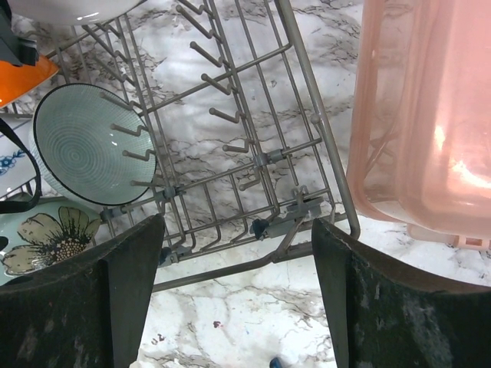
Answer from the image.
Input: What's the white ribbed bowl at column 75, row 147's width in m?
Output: The real width of the white ribbed bowl at column 75, row 147 is roughly 0.111 m.
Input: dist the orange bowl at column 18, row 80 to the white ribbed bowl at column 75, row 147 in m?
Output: Measured in 3D, the distance from the orange bowl at column 18, row 80 to the white ribbed bowl at column 75, row 147 is 0.096 m.
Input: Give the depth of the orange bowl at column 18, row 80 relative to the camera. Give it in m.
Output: In camera coordinates, the orange bowl at column 18, row 80 has a depth of 0.279 m.
